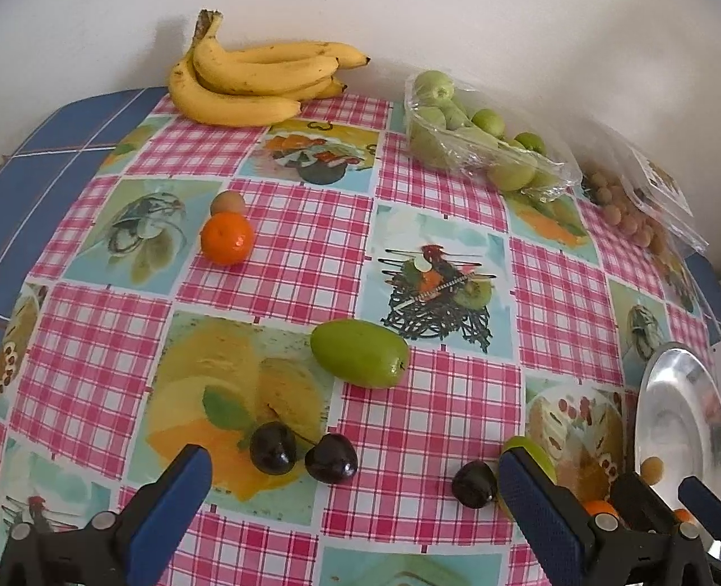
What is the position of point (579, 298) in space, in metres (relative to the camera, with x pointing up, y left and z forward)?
(0.002, -0.199, 0.268)

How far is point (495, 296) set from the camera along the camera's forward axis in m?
0.251

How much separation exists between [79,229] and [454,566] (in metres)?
0.389

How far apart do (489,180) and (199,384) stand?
12.15 inches

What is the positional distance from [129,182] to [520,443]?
0.380 metres

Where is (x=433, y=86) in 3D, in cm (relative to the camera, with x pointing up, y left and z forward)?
(21.4, -7.4, 30.2)

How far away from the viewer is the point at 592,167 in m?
0.389

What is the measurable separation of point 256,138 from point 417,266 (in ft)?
0.685

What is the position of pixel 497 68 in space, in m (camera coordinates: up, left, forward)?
(0.282, -0.165, 0.332)

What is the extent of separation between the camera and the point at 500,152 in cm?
26.9

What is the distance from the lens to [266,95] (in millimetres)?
303

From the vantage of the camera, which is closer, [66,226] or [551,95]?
[66,226]

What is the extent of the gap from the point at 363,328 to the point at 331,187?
146mm

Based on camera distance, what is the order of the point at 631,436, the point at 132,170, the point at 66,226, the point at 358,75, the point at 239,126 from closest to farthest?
1. the point at 631,436
2. the point at 66,226
3. the point at 132,170
4. the point at 239,126
5. the point at 358,75

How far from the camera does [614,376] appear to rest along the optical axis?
23.5 cm

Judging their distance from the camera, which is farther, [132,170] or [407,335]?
[132,170]

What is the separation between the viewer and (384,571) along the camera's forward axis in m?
0.143

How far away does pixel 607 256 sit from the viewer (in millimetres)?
305

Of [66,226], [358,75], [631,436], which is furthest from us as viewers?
[358,75]

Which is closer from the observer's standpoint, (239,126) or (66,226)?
(66,226)

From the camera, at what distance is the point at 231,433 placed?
173mm

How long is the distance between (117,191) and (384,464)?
32.2cm

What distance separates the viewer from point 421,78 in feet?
1.009
